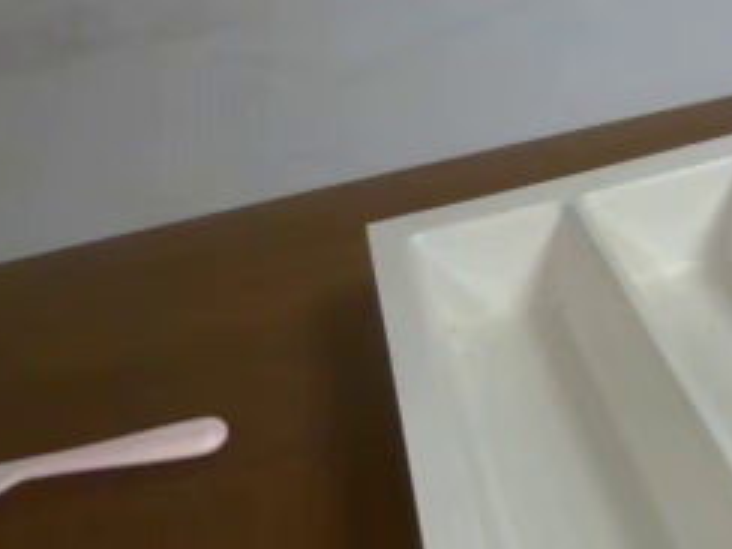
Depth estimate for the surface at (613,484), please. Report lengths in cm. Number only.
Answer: 34.0
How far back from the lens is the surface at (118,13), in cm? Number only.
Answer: 57.5
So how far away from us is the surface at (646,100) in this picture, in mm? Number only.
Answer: 602
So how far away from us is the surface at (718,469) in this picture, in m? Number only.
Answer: 0.276
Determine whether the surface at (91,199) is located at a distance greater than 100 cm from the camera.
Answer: no
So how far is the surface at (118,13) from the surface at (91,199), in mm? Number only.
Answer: 115
